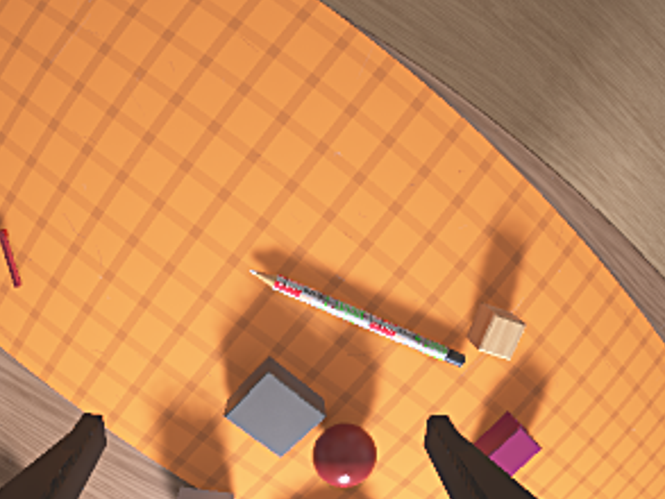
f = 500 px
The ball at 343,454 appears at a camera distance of 26.7 centimetres.
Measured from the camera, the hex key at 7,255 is 25.5 centimetres away.
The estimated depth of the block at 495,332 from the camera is 27.5 centimetres.
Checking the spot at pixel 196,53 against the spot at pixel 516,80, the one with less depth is the spot at pixel 196,53.
